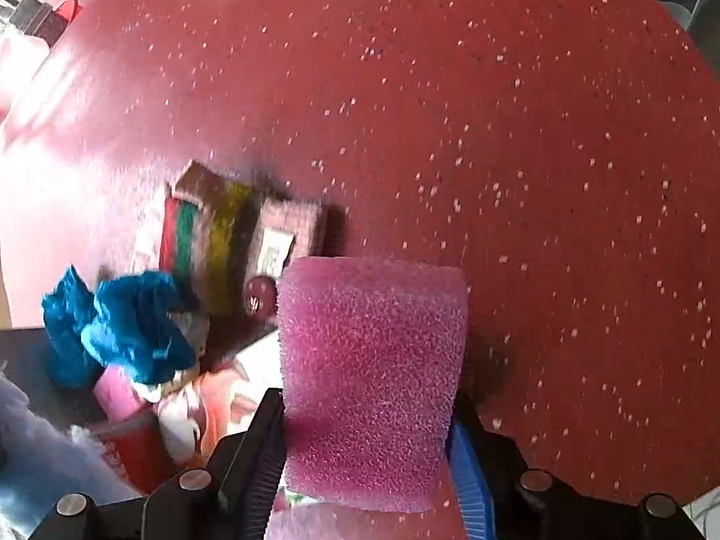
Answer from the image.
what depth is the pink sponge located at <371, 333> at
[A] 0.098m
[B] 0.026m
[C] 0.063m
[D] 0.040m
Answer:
A
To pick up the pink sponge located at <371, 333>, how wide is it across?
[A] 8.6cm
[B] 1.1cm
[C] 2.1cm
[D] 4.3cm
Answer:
D
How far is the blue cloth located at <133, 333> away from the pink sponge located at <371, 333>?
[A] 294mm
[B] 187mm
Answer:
B
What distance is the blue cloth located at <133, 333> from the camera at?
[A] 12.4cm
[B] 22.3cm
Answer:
B
